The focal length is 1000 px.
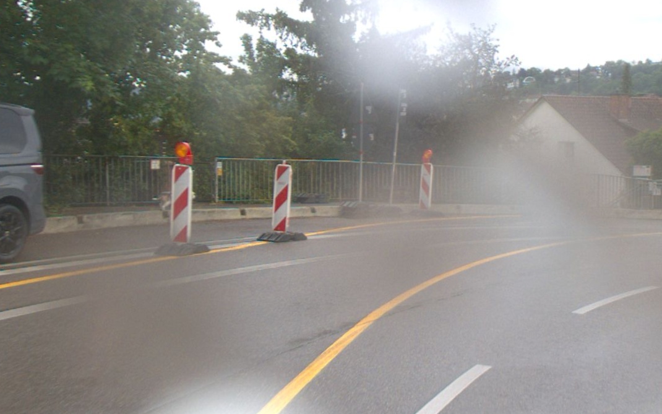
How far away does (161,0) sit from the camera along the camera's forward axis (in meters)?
16.9

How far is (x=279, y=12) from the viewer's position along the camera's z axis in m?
31.5

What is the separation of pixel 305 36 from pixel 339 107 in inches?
146

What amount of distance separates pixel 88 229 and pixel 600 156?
4266 cm

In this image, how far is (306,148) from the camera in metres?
29.1

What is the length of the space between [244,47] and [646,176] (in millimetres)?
14130

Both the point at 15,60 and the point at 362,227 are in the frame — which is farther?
the point at 362,227

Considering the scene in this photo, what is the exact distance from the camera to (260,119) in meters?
25.0

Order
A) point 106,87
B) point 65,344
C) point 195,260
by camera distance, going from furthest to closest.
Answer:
point 106,87 > point 195,260 > point 65,344

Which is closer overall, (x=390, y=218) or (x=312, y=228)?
(x=312, y=228)

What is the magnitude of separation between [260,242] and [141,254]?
252 cm

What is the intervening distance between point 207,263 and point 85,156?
24.9ft

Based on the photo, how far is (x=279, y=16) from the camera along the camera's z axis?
3149 centimetres

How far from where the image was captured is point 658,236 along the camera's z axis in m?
21.1

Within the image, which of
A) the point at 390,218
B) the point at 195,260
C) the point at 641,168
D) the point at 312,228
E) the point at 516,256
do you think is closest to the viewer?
the point at 195,260

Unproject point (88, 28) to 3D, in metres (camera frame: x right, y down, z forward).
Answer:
(-4.02, -2.80, 16.37)

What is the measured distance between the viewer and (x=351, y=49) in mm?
31440

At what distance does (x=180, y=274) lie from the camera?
1187cm

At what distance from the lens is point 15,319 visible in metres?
8.67

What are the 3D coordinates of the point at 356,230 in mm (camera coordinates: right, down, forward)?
(461, 414, 18474)

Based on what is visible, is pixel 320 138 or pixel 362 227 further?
pixel 320 138

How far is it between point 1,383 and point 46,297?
354cm

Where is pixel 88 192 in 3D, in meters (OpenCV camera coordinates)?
(-4.83, -0.29, 19.87)
